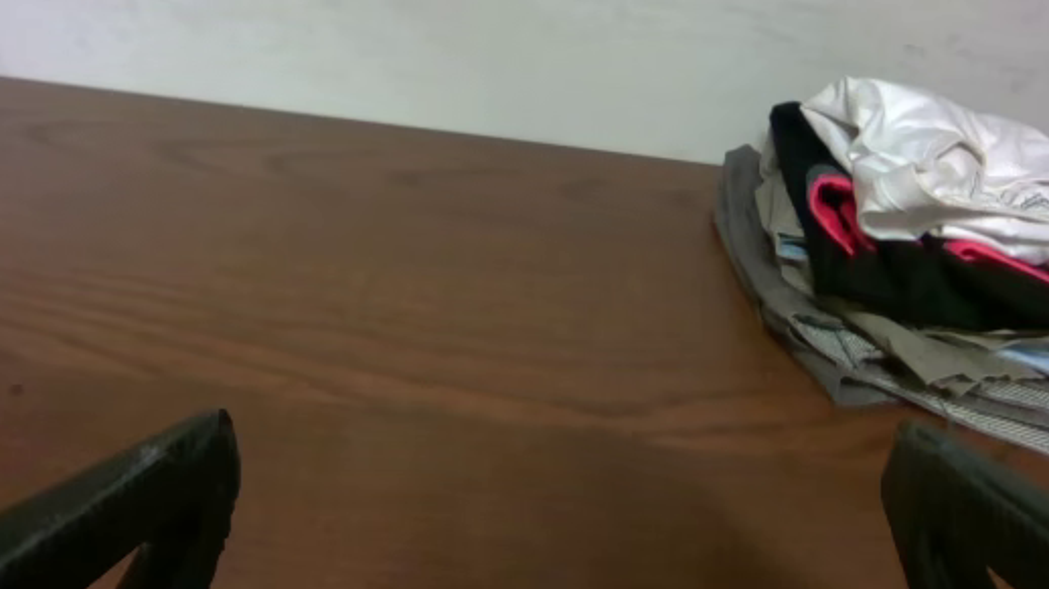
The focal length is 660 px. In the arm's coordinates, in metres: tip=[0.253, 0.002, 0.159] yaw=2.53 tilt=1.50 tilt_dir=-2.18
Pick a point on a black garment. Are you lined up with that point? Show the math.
Black garment: at (934, 290)
Spot straight below the gripper: below the image
Gap right in the image ~ 0.196 m
Gap up in the image ~ 0.215 m
Image right, in the arm's axes = (cos(yaw), sin(yaw)) = (cos(2.53), sin(2.53)) = (-0.819, 0.574)
Image up, in the arm's axes = (-sin(yaw), cos(yaw)) = (-0.574, -0.819)
Move = gap right * image right + gap up * image up = 0.196 * (-0.819, 0.574) + 0.215 * (-0.574, -0.819) = (-0.284, -0.064) m
Goal = tip + move = (0.253, 0.002) + (-0.284, -0.064) = (-0.031, -0.062) m
Length of the move = sqrt((-0.284)**2 + (-0.064)**2) = 0.291 m
Lined up (within 0.02 m)? 0.291 >= 0.02, so no
